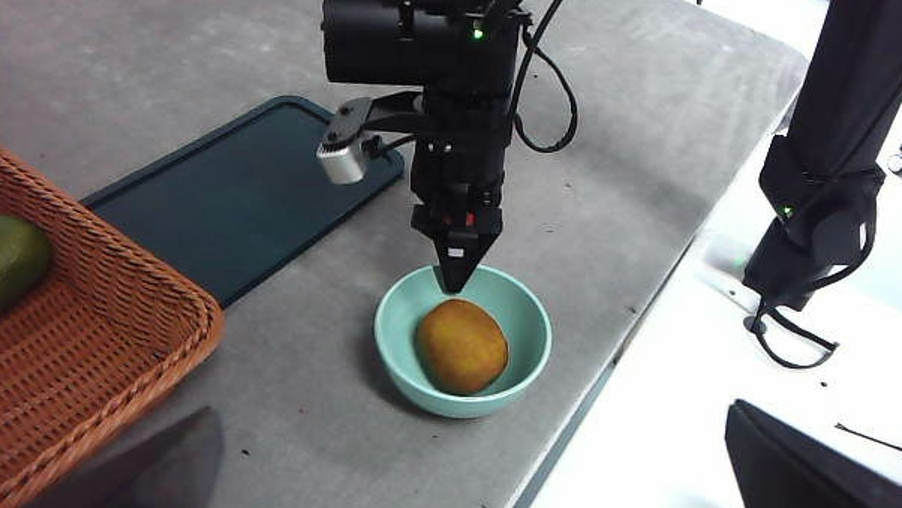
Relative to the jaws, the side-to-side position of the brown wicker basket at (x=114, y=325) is 9.9 inches to the left.
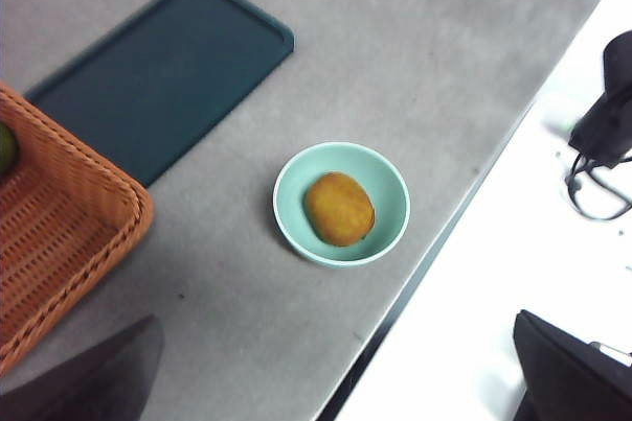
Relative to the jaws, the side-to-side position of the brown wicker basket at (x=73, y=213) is 9.4 inches to the left.
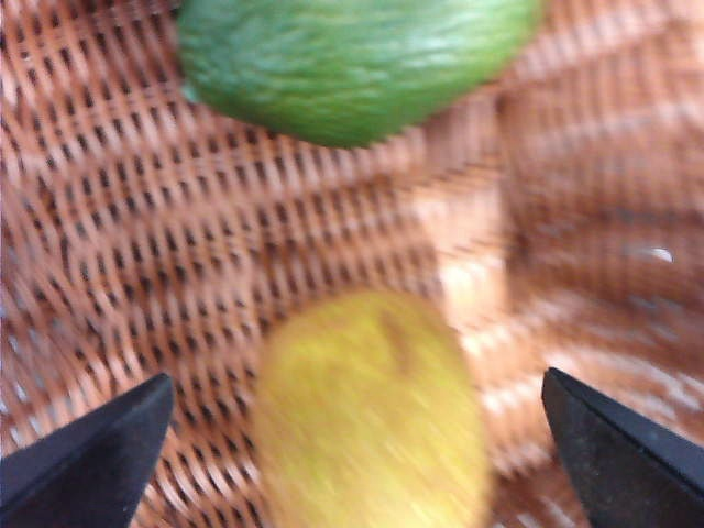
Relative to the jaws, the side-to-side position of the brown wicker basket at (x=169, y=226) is 2.2 inches to the left.
